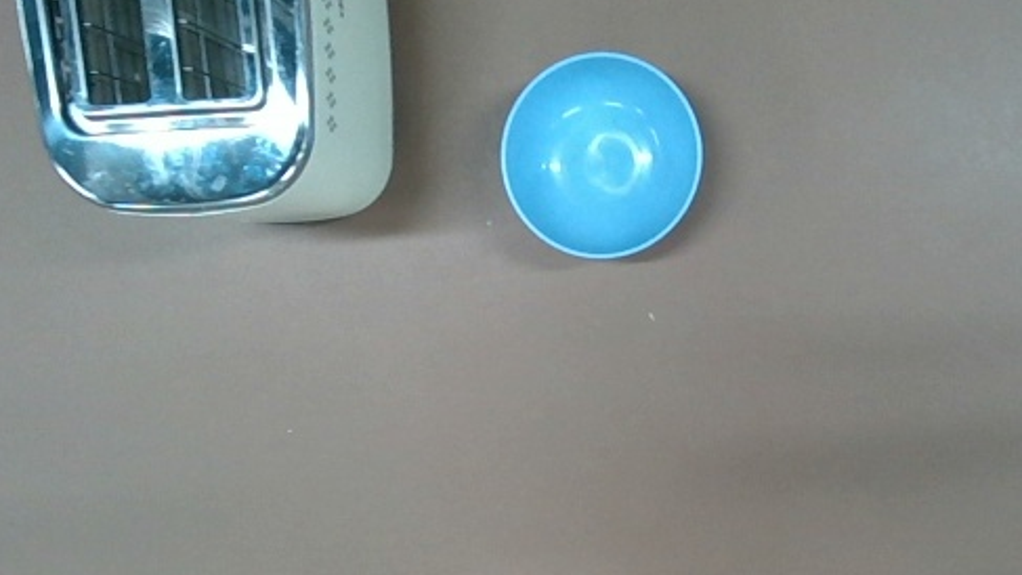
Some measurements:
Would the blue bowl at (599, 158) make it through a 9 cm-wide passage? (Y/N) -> N
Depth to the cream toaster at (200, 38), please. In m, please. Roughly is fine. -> The camera is 0.44 m from the cream toaster at (200, 38).
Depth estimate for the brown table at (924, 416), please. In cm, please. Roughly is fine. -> Looks like 61 cm.
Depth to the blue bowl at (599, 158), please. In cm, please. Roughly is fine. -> 58 cm.
